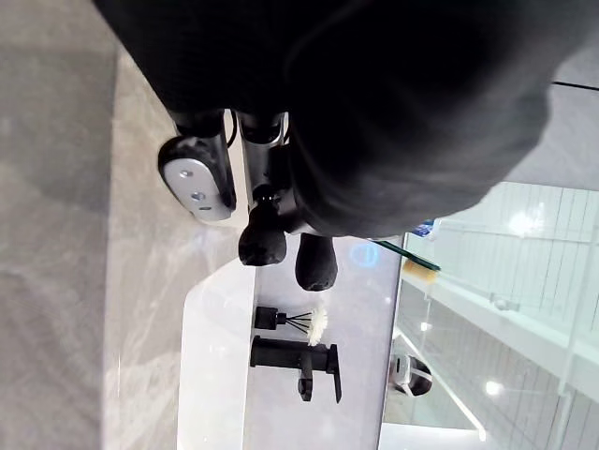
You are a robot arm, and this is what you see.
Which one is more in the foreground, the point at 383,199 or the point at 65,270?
the point at 383,199
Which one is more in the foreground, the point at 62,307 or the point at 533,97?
the point at 533,97
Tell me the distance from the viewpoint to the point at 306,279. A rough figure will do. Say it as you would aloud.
ten centimetres
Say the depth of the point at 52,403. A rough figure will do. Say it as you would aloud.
eleven centimetres
